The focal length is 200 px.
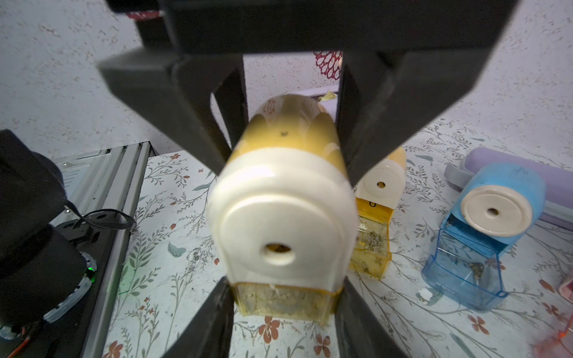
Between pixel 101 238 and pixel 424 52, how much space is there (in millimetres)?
326

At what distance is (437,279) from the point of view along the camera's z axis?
7.58 inches

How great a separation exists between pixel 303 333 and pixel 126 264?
7.91 inches

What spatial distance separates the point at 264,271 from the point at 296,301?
30 millimetres

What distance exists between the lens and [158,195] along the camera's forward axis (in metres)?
0.309

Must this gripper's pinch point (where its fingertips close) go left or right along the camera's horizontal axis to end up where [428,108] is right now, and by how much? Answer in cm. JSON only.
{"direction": "right", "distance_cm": 3.7}

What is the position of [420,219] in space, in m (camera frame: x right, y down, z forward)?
(0.184, 0.055, 0.270)

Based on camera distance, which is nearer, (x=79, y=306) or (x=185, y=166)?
(x=79, y=306)

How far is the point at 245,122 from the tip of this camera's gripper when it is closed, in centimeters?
7.8

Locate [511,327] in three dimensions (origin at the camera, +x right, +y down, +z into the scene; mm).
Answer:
(200, 125, 175)

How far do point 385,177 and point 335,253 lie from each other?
0.609 feet

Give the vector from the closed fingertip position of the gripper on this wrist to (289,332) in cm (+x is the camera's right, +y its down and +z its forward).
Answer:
(0.4, 7.6, 7.8)

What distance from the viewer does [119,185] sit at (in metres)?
0.331

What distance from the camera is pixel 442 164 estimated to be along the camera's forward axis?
368mm

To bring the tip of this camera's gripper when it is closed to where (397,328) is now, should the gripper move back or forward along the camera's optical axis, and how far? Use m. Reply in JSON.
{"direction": "forward", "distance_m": 0.080}

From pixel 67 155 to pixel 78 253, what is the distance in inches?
13.16

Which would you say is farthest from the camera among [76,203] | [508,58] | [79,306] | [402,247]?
[508,58]

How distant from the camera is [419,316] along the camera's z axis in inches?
7.17

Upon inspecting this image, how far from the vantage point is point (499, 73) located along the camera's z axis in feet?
1.451

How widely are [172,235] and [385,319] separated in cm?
24.8

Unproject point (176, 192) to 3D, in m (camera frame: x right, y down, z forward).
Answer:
(-0.169, 0.024, 0.314)

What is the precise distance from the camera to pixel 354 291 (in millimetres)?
83

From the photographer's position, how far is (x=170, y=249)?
23.7cm

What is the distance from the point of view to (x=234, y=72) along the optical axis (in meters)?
0.090

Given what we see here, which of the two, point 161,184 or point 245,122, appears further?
point 161,184

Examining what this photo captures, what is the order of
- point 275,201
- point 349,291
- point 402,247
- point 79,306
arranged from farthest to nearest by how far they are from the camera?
point 402,247
point 79,306
point 349,291
point 275,201

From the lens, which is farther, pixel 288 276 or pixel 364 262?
pixel 364 262
